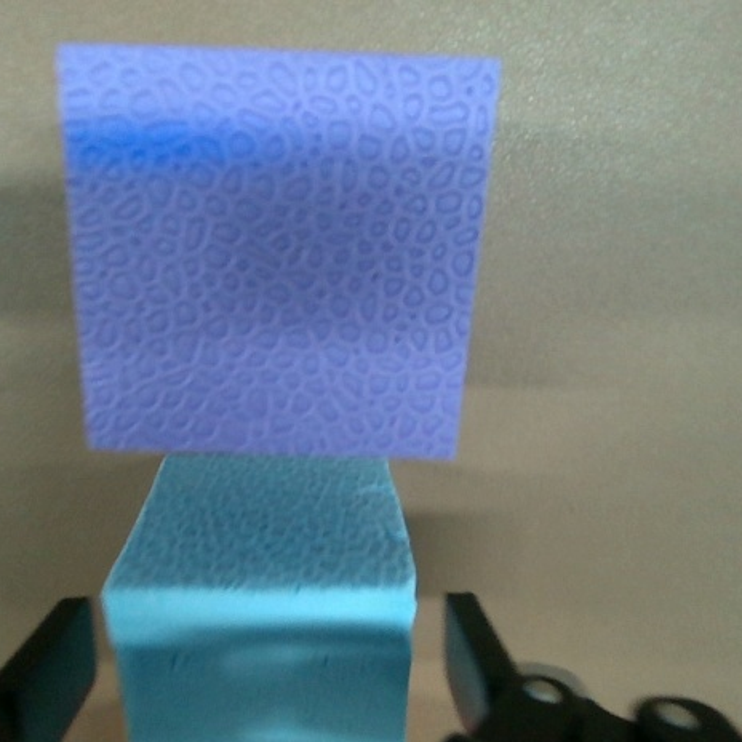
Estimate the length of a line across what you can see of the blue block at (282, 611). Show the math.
Actual size ≈ 5.7 cm
Endpoints: (104, 611), (414, 611)
Size in the image = 414 − 104 = 310 px
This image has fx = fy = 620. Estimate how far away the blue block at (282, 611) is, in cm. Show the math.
Distance from the camera = focal length × actual size / size in the image = 620 × 5.7 / 310 = 11.4 cm
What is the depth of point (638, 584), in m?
0.179
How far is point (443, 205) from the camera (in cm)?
8.9
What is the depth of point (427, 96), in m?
0.084
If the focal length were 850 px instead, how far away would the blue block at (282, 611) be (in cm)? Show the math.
Distance from the camera = focal length × actual size / size in the image = 850 × 5.7 / 310 = 15.6 cm
